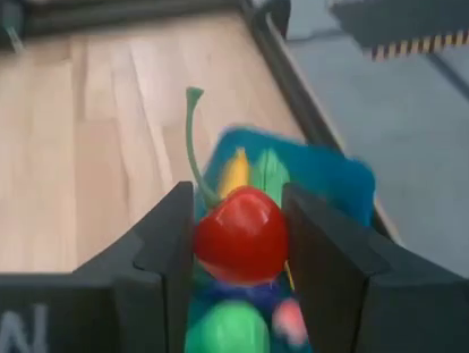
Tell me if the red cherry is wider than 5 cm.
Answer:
no
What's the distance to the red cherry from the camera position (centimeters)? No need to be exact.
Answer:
10 cm
